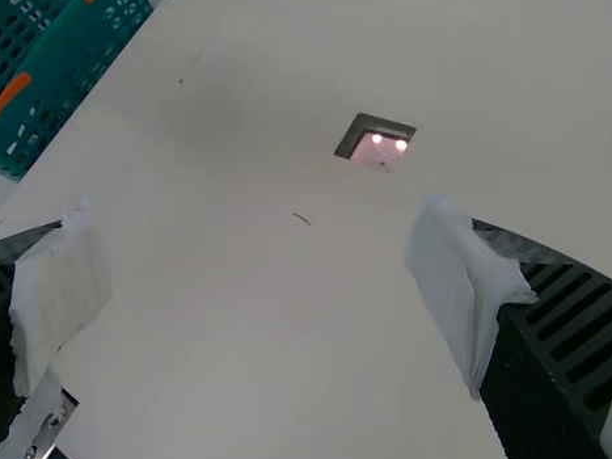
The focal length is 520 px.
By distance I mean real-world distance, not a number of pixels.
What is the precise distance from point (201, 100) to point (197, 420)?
33.8 cm

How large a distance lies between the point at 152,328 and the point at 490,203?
0.309 metres

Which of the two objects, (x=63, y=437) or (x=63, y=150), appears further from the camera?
(x=63, y=150)

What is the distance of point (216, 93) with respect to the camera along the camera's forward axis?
56.4cm

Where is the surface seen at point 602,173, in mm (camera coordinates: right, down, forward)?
(225, -42, 395)

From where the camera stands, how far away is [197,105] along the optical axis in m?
0.566

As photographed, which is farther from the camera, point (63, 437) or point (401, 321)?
point (63, 437)

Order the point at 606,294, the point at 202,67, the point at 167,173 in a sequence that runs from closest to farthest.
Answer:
1. the point at 606,294
2. the point at 167,173
3. the point at 202,67

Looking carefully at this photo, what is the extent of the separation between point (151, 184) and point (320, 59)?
0.219 m

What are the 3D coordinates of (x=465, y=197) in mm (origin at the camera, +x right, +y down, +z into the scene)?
(129, -26, 421)

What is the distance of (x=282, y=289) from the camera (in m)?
0.436

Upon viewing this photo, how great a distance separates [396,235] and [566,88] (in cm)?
18.9

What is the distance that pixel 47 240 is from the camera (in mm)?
96

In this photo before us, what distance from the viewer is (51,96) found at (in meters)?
0.640

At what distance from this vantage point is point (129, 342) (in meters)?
0.460

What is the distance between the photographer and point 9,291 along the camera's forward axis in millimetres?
83

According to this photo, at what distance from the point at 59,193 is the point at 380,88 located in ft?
1.228

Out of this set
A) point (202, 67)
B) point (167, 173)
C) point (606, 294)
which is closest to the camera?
point (606, 294)

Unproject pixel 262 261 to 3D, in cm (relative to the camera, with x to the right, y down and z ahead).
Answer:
(-3.8, 2.8, 45.4)

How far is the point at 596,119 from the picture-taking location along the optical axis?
1.360 feet

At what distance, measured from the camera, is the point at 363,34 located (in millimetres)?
533

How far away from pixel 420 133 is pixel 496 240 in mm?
379
